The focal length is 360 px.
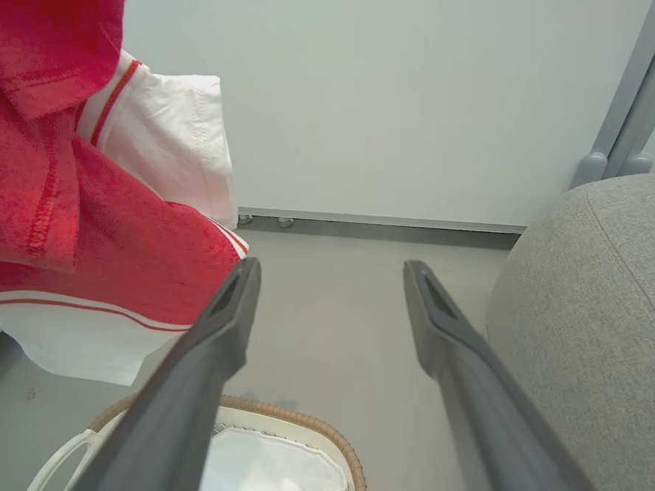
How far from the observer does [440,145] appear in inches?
23.85

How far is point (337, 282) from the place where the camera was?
0.699m

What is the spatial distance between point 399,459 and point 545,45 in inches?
23.15

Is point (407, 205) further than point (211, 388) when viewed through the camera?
Yes

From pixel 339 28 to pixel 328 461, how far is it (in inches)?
21.91

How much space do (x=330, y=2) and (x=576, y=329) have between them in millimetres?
496

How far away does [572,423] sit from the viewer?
255 mm

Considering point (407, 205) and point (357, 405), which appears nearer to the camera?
point (357, 405)

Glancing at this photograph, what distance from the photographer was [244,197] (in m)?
0.748

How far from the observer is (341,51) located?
53.5 centimetres

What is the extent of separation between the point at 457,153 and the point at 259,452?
1.739 ft

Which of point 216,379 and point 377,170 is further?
point 377,170

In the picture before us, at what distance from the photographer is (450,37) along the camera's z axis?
1.641ft

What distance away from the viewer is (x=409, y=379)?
547mm

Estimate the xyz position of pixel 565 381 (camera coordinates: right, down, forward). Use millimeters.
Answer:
(180, 103, 274)

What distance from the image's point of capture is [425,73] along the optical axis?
1.759 feet

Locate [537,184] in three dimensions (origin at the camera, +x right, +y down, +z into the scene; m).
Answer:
(0.361, -0.104, 0.622)
